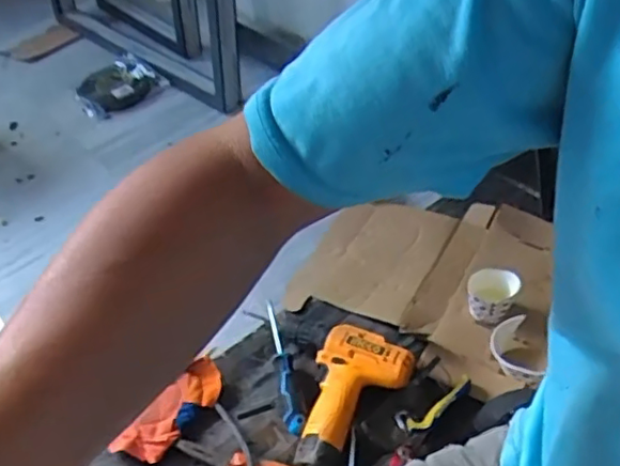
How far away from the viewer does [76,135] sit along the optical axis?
4.336ft

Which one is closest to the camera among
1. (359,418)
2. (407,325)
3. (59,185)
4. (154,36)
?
(359,418)

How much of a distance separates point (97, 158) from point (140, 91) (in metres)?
0.210

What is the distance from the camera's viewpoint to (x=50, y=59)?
1.529m

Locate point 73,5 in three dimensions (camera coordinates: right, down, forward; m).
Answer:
(-0.600, -0.575, 1.645)

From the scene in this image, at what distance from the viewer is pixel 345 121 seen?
27.1cm

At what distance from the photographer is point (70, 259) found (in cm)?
28.5

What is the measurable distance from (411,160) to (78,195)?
103.7 centimetres

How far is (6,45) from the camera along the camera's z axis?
156.2 centimetres

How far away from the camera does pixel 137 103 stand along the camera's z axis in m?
1.364

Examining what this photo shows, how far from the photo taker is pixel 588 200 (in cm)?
26.0

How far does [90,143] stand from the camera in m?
1.297

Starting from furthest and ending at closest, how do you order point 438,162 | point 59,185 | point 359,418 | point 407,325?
point 59,185
point 407,325
point 359,418
point 438,162

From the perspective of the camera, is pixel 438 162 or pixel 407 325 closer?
pixel 438 162

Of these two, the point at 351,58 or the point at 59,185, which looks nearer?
the point at 351,58

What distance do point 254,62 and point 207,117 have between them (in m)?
0.158

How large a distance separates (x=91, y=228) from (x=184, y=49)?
1339 mm

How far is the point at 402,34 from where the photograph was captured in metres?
0.253

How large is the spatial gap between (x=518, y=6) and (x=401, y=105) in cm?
5.5

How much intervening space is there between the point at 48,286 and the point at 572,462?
275 mm

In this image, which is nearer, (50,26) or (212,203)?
(212,203)

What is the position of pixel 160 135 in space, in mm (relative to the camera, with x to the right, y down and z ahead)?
(-296, -194, 1291)

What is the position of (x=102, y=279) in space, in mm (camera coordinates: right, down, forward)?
(-89, 20, 280)
